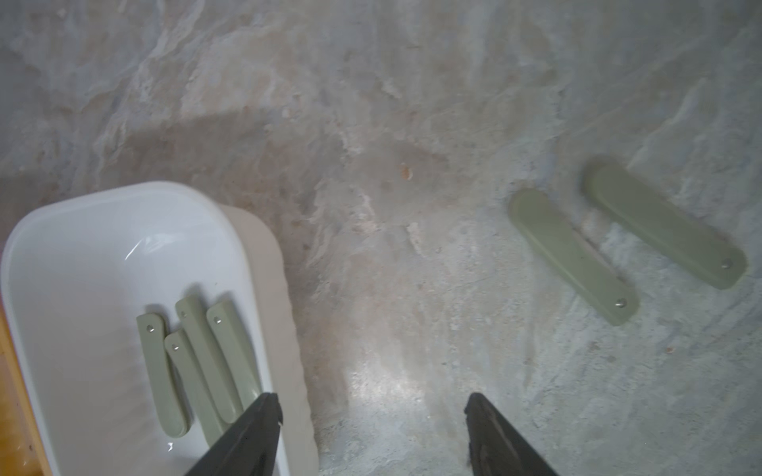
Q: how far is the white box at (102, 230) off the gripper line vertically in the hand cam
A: Up 16 millimetres
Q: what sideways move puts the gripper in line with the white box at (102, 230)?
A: Left 189 millimetres
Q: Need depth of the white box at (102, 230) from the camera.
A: 187 millimetres
